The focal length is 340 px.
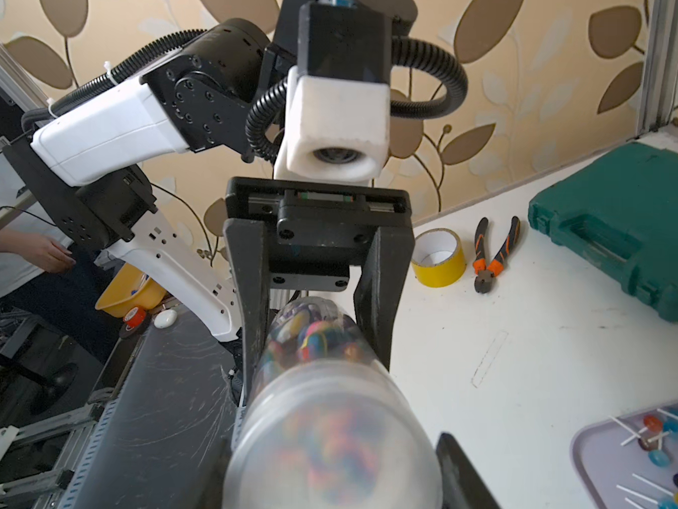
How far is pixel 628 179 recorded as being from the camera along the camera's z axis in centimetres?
50.4

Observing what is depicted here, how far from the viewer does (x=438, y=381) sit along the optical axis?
0.476m

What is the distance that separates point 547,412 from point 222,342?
0.443 m

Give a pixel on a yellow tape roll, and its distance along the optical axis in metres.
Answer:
(437, 259), 0.612 metres

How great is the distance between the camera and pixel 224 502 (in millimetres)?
77

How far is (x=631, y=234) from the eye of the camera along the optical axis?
449mm

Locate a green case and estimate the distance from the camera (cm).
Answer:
(667, 232), 43.0 cm

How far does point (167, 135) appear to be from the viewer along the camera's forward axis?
0.263m

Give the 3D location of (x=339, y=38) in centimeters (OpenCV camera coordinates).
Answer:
(0.0, -6.1, 10.5)

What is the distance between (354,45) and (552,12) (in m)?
0.652

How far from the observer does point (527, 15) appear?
576mm

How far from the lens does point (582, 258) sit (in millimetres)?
512

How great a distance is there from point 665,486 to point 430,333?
0.906 feet

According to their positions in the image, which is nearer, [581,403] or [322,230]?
[322,230]

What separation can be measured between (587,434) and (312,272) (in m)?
0.367

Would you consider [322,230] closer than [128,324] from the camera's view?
Yes

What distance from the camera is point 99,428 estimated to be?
2.278 ft

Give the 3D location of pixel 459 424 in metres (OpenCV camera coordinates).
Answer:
(0.150, 0.199, 0.427)

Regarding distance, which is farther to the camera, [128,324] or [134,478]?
[128,324]
